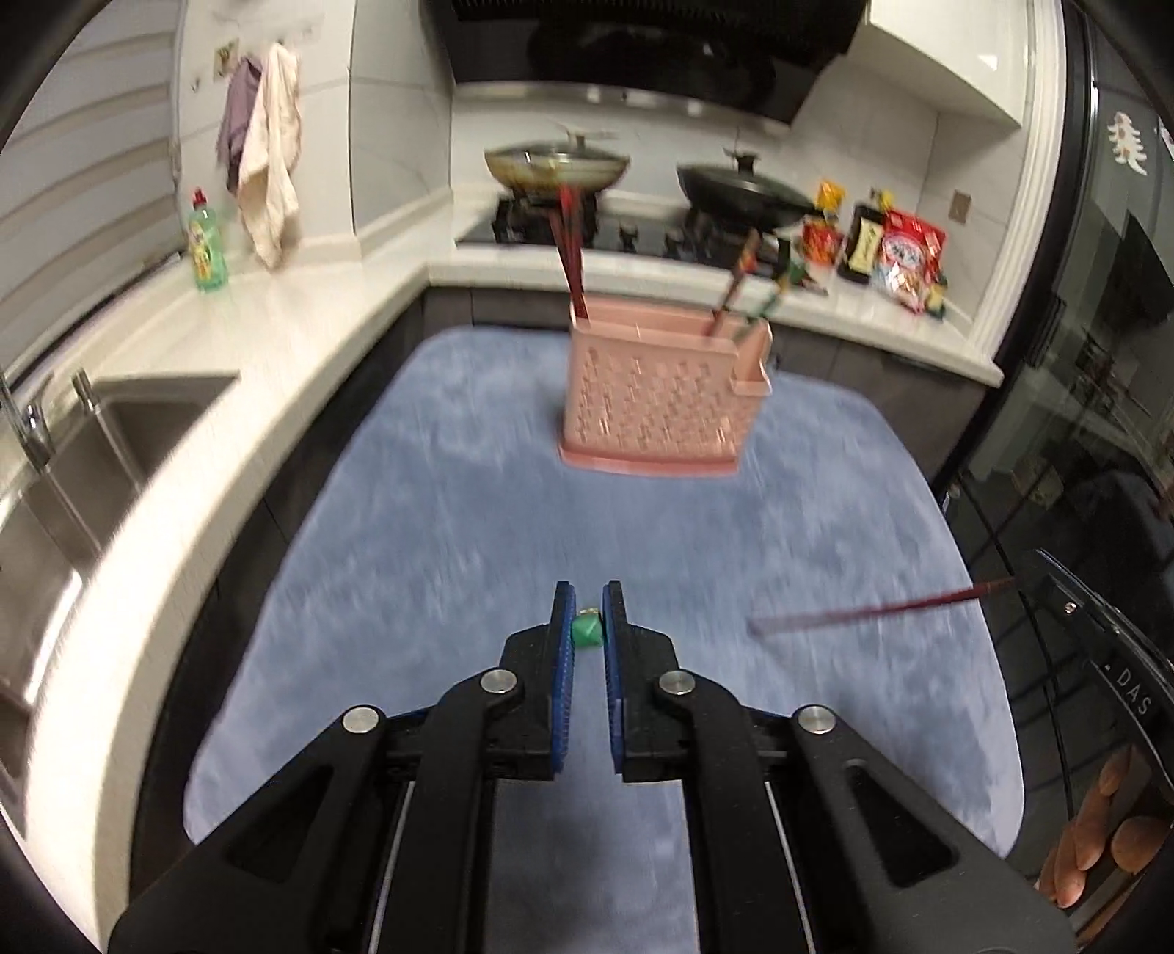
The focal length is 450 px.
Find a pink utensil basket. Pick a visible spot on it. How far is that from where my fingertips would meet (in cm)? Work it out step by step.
Where the fingertips would meet: at (587, 593), depth: about 13.1 cm
Pink utensil basket: at (662, 395), depth: about 38.2 cm
Ahead = object depth - fingertip depth = 38.2 - 13.1 = 25.1 cm
Right of the fingertips: about 6.4 cm
Down from the fingertips: about -10.4 cm
Total distance = sqrt(ahead^2 + right^2 + down^2) = sqrt(25.1^2 + 6.4^2 + (-10.4)^2) = 27.9 cm
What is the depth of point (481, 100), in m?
0.888
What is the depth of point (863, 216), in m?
0.827
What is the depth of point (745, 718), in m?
0.067
